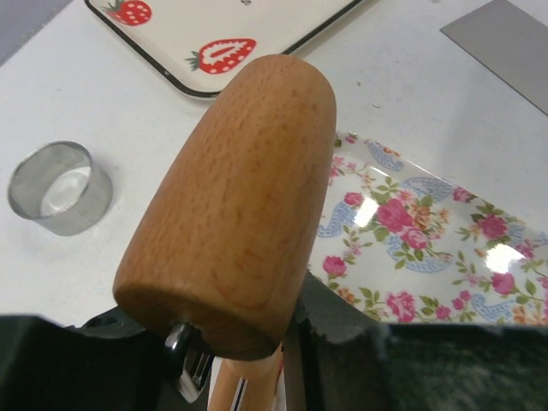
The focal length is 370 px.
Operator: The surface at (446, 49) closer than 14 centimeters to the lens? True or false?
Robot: false
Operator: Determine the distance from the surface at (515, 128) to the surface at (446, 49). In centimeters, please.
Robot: The distance is about 9.7 centimeters.
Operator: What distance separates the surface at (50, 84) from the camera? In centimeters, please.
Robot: 37.6 centimeters, roughly.
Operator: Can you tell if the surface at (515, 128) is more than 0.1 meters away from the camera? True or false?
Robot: true
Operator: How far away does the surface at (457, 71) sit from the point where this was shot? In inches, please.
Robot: Depth: 12.8 inches.
